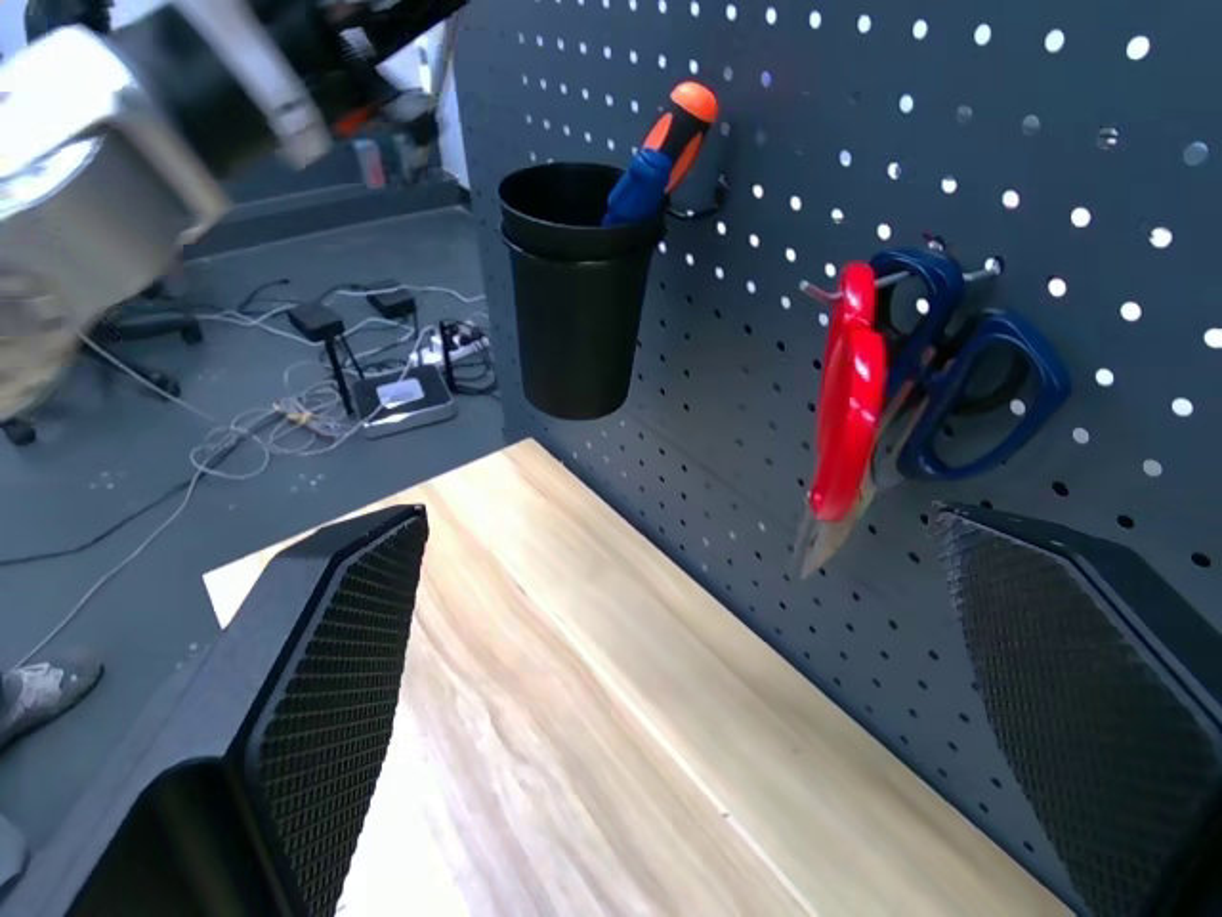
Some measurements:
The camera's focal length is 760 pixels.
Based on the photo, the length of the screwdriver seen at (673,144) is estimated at 7cm.
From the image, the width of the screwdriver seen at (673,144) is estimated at 2cm.
